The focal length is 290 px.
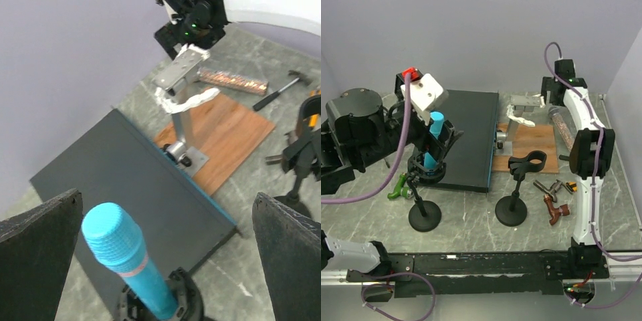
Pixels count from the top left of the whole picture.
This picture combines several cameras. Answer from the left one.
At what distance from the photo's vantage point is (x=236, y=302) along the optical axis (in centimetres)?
54.1

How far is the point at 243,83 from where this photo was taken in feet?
2.464

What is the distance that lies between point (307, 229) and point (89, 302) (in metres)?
0.627

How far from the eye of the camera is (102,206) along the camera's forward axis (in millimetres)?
250

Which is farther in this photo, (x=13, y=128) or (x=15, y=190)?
(x=15, y=190)

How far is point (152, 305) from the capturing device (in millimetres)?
322

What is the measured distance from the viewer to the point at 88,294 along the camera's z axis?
625 millimetres

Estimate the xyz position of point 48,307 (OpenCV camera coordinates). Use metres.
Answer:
(-0.043, 0.057, 0.114)

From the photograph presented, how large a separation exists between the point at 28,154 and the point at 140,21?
0.457 m

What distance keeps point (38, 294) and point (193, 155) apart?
610 millimetres

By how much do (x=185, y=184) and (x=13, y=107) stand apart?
1.387ft

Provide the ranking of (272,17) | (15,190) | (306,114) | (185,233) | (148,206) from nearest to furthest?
(306,114) → (272,17) → (185,233) → (148,206) → (15,190)

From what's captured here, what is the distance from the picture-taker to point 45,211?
11.2cm

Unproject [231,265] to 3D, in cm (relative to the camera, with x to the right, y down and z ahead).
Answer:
(14.5, 21.3, 57.4)

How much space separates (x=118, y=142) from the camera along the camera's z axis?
725 millimetres

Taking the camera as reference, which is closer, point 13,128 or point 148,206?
point 148,206

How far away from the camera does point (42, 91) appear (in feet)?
2.279
